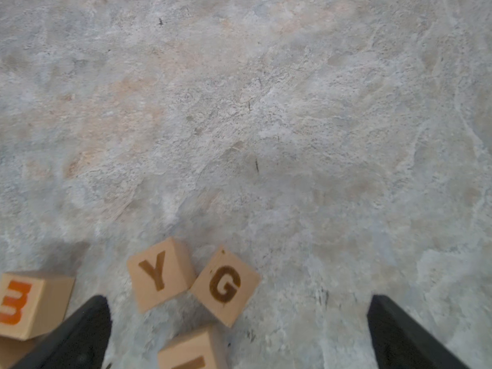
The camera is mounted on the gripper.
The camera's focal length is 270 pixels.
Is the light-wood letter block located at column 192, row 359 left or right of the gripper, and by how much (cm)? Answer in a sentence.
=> I need to move sideways to line up with the light-wood letter block located at column 192, row 359, and the move is 2.8 centimeters left.
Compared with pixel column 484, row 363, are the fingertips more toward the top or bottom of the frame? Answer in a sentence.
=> The fingertips are closer to the top edge than pixel column 484, row 363.
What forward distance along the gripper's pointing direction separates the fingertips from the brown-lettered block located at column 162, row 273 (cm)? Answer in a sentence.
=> The forward distance from the fingertips along the tool axis to the brown-lettered block located at column 162, row 273 is 4.9 centimeters.
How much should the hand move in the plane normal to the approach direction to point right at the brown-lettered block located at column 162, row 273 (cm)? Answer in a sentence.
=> In gripper coordinates, pointing the fingers straight at the brown-lettered block located at column 162, row 273 calls for a shift of 4.8 centimeters left and 4.0 centimeters down.
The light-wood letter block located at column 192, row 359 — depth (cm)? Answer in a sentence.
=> From the viewpoint of this photo, the light-wood letter block located at column 192, row 359 is 14.3 centimeters away.
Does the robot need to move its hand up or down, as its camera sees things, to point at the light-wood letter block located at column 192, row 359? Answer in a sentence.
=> In this camera frame, the fingers aim at the light-wood letter block located at column 192, row 359 once they move down.
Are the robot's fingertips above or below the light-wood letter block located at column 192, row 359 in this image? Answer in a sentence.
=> The robot's fingertips appear above the light-wood letter block located at column 192, row 359 in the image.
